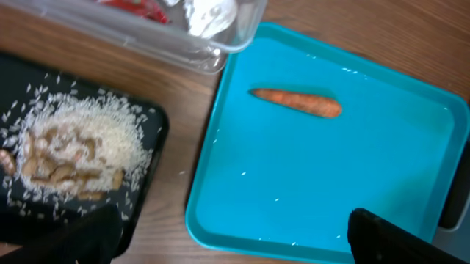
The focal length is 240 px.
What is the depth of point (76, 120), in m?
0.266
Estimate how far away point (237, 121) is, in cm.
31.3
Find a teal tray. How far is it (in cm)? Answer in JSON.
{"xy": [296, 167], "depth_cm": 34.0}
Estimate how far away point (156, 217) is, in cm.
30.9
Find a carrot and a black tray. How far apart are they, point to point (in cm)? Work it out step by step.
Carrot: at (322, 106), depth: about 31.0 cm
Black tray: at (22, 72), depth: about 25.3 cm
Difference across the image: about 34.2 cm
Depth difference = 31.0 - 25.3 = 5.7 cm
Total distance = sqrt(difference across the image^2 + depth difference^2) = sqrt(34.2^2 + 5.7^2) = 34.7 cm
